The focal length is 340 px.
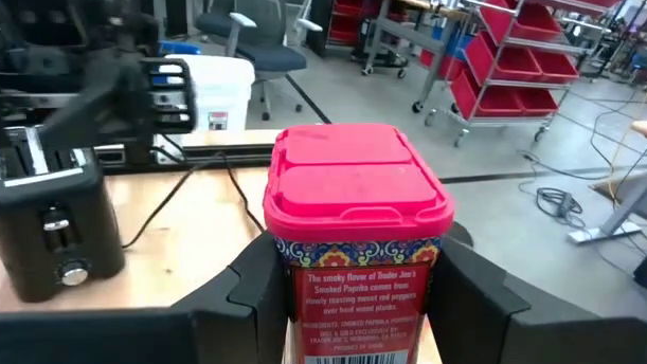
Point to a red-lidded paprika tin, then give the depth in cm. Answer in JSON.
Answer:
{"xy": [357, 218], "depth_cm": 7.6}

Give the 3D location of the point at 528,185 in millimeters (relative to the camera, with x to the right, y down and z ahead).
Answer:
(1581, 29, 2617)

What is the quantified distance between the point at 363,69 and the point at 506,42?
197.4 centimetres

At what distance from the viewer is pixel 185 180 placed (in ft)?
2.30

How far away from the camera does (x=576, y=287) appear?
5.805 ft

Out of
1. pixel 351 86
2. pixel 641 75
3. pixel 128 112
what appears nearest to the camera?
pixel 128 112

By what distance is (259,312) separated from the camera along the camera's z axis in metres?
0.06

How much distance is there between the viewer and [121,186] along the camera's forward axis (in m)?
0.65

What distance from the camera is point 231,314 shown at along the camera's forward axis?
0.05 meters

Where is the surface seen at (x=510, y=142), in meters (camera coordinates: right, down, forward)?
(1.790, -0.379, 3.253)

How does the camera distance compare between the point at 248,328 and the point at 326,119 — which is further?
the point at 326,119

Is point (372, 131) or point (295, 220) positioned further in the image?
point (372, 131)

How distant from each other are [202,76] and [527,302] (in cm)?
175.3

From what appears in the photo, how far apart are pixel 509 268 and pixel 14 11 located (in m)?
2.06

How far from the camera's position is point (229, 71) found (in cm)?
171.1

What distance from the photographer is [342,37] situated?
4.58 m

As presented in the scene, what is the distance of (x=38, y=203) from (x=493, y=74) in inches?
119.06

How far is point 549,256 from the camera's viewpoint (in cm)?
194.2
